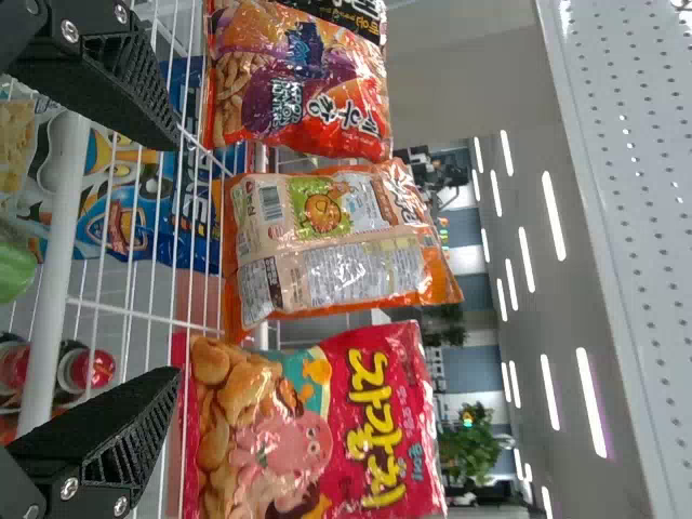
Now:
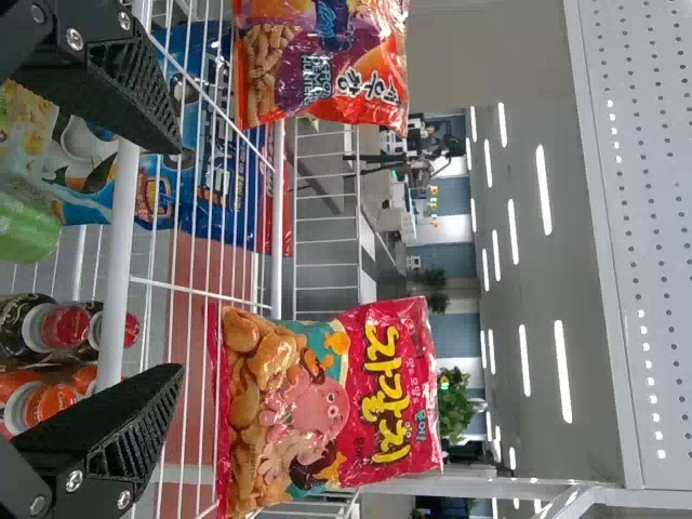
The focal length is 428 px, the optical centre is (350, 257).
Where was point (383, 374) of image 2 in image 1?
[370, 405]
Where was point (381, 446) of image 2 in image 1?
[371, 487]
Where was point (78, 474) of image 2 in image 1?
on the gripper
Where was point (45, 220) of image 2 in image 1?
[20, 257]
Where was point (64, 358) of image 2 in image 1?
hidden
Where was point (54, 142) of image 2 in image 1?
[30, 179]
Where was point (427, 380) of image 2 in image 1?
[422, 410]
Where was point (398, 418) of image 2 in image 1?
[389, 455]
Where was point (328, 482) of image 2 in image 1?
out of view
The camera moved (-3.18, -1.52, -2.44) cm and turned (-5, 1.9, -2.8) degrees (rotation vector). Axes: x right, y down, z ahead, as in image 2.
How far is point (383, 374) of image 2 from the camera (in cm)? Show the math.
Same point in image 1: (370, 405)
Lens distortion: small
With the camera's turn undone = (370, 405) rotated by (5, -1.9, 2.8) degrees = (349, 365)
Shift in x = 349 - 383 = -34 px
Pixels from centre = 349 - 350 = -1 px
Depth = (focal length · move right - pixels from centre · move ahead) / shift = (428 · (-3.18) - (-1) · (-2.44)) / (-34) = (-1361.04 - 2.44) / (-34) = -1363.48 / (-34) = 40.1 cm
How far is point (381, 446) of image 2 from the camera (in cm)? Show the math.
Same point in image 1: (371, 487)
Lens distortion: small
With the camera's turn undone = (371, 487) rotated by (5, -1.9, 2.8) degrees = (346, 441)
Shift in x = 346 - 381 = -35 px
Pixels from centre = 346 - 350 = -4 px
Depth = (focal length · move right - pixels from centre · move ahead) / shift = (428 · (-3.18) - (-4) · (-2.44)) / (-35) = (-1361.04 - 9.76) / (-35) = -1370.8 / (-35) = 39.2 cm
